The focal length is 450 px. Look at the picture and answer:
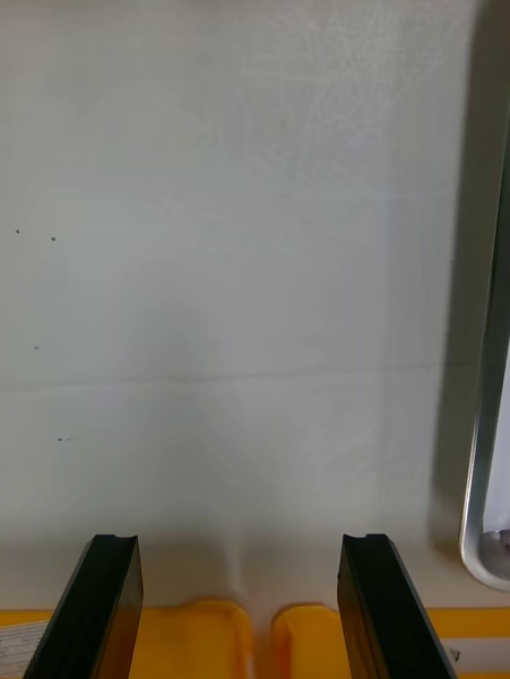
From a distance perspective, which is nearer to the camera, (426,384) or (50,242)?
(50,242)

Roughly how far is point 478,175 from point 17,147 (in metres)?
0.226

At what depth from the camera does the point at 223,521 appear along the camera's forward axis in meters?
0.289

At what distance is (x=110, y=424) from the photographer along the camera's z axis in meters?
0.266

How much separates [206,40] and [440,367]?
204mm

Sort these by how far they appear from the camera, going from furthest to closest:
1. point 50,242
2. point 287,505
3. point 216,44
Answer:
1. point 287,505
2. point 50,242
3. point 216,44

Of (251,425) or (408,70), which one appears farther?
(251,425)

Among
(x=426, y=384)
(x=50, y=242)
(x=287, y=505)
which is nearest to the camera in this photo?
(x=50, y=242)

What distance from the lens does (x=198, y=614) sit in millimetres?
311

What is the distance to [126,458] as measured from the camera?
0.274 m

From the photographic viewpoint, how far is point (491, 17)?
194mm

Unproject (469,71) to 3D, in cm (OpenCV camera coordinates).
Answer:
(9.7, -12.2, 20.1)

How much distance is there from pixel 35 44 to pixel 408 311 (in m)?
0.223

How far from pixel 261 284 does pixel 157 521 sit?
0.171m

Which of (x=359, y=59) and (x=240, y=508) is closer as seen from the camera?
(x=359, y=59)

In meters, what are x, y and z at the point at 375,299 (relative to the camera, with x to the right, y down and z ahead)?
(0.064, -0.021, 0.239)

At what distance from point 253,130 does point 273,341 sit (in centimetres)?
10.8

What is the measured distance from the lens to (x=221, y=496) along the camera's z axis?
282 mm

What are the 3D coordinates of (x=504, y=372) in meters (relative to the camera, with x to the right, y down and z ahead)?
(0.138, 0.018, 0.250)

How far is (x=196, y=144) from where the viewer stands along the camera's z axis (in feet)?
0.692

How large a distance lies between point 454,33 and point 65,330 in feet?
0.785

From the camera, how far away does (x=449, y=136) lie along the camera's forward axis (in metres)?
0.211

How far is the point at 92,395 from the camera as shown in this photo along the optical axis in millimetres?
260
